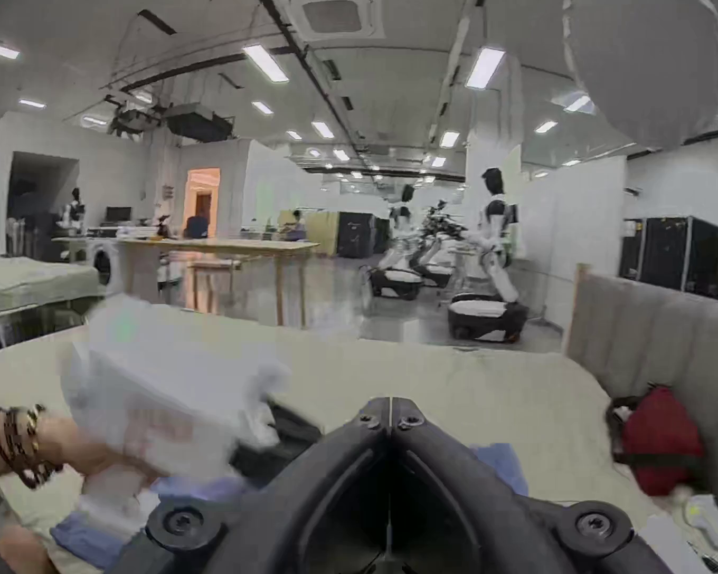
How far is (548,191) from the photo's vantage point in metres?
2.850

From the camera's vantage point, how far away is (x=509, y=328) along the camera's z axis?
230.1 centimetres

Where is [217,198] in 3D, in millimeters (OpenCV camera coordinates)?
(-3660, -2216, 6974)

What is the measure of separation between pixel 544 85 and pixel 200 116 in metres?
8.078

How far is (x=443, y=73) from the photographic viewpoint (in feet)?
19.005

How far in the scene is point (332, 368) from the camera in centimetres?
90.9

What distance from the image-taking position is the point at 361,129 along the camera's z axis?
28.944 feet

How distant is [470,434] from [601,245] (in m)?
2.501

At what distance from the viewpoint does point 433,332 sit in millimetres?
2715

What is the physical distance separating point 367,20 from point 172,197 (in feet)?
22.238

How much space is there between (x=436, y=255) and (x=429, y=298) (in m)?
1.200

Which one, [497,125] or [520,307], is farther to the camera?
[497,125]

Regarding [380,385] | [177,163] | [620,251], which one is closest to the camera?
[380,385]

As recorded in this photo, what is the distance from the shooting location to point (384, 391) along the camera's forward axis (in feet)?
2.559

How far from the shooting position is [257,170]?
711.2 centimetres

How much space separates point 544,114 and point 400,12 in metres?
4.956

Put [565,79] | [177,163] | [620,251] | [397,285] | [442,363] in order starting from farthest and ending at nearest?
1. [177,163]
2. [565,79]
3. [397,285]
4. [620,251]
5. [442,363]

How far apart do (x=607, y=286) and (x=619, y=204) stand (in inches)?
73.90

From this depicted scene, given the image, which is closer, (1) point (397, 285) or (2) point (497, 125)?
(1) point (397, 285)

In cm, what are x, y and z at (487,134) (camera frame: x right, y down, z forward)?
(255.9, -312.1, 518.6)

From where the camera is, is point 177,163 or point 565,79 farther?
point 177,163

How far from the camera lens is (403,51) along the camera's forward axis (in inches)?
207.21

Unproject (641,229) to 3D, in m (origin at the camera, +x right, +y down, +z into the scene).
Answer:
(3.897, -0.769, 2.839)
